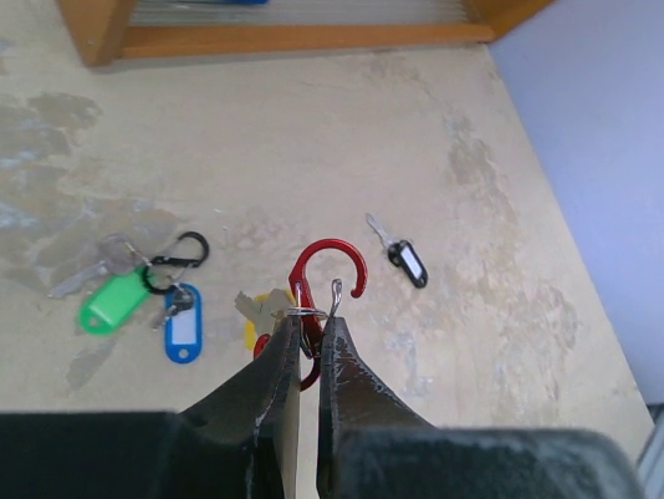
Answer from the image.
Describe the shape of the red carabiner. S-shaped, with curved hooks
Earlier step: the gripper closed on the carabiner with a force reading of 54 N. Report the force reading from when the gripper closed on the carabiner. The force reading was 54 N.
For this image, determine the depth of the black clip located at (183, 254). Tell me briefly. 31.1 cm.
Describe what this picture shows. A gripper holds a red carabiner above a worn beige surface where keys with coloured tags lie, with a wooden-edged structure at the top and a bluish wall on the right.
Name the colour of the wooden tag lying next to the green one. It isn't wooden; it's a blue plastic tag.
